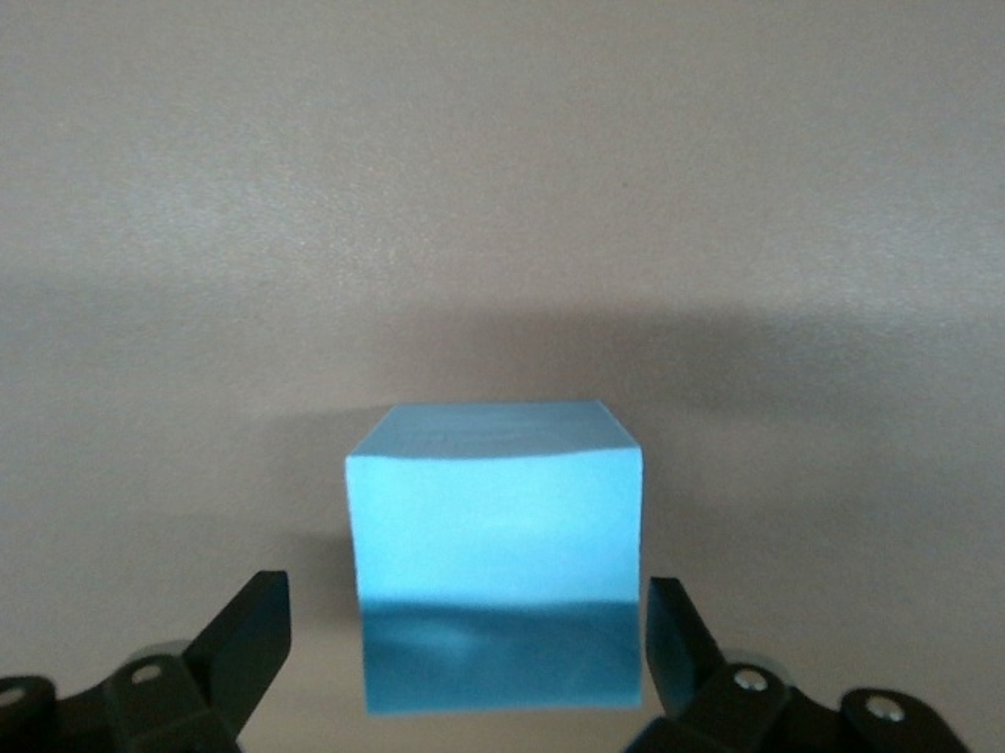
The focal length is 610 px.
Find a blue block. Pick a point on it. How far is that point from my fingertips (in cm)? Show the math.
Where the fingertips would meet: at (469, 613), depth ≈ 16.4 cm
Blue block: at (497, 510), depth ≈ 11.9 cm
Ahead = object depth − fingertip depth = 11.9 − 16.4 = -4.5 cm
Right of the fingertips ≈ 0.8 cm
Down from the fingertips ≈ -3.7 cm
Distance = √(ahead² + right² + down²) = √((-4.5)² + 0.8² + (-3.7)²) = 5.9 cm
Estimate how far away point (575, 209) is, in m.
0.172
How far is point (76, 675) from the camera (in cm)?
18.9
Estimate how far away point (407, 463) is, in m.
0.117
